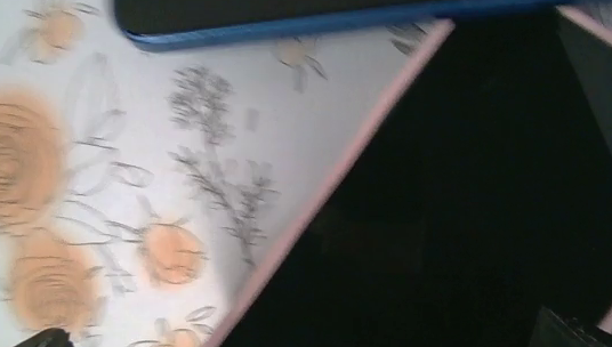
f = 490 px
* **pixel (232, 217) distance from viewpoint:** 13.7 cm
* **pixel (505, 99) distance from viewpoint:** 11.7 cm
* **pixel (576, 119) distance from viewpoint:** 11.5 cm
* **pixel (441, 199) distance from viewpoint:** 12.0 cm
